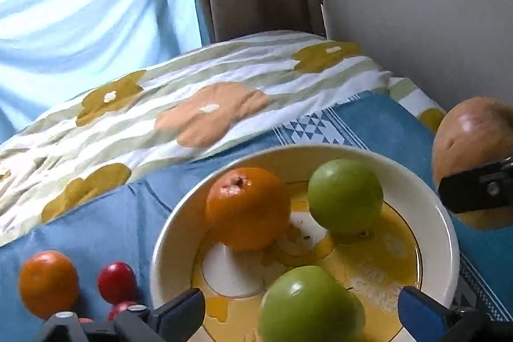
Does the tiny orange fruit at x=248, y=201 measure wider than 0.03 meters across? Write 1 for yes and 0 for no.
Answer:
1
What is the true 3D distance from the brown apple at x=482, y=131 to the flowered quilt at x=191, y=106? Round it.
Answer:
0.80 meters
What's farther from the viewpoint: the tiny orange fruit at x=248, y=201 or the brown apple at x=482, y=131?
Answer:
The tiny orange fruit
